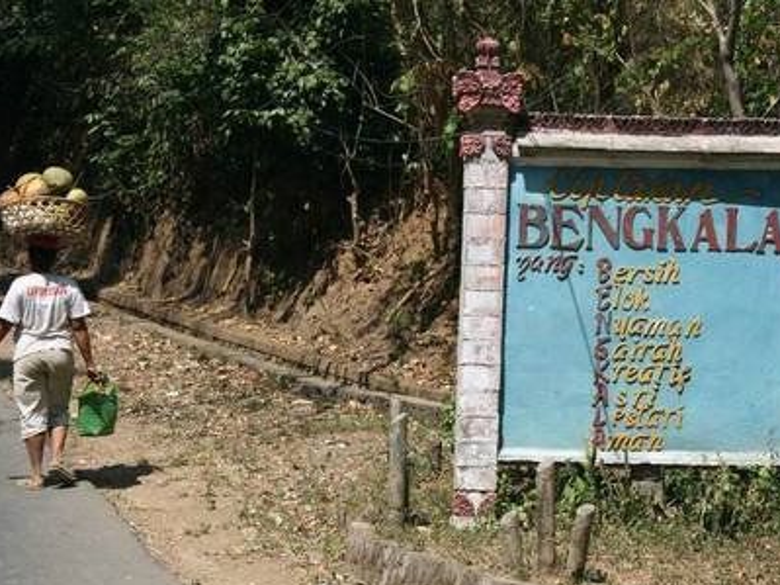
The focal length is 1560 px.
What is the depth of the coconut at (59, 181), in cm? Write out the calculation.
Opposite edges: (41, 178), (73, 178)
Real span ~ 21.4 cm
Span in the image = 73 - 41 = 32 px
Distance from the camera = focal length * real span / span in the image = 1560 * 21.4 / 32 = 1043.2 cm
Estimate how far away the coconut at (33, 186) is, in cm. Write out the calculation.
Opposite edges: (19, 189), (50, 189)
Real span ~ 20.8 cm
Span in the image = 50 - 19 = 31 px
Distance from the camera = focal length * real span / span in the image = 1560 * 20.8 / 31 = 1046.7 cm
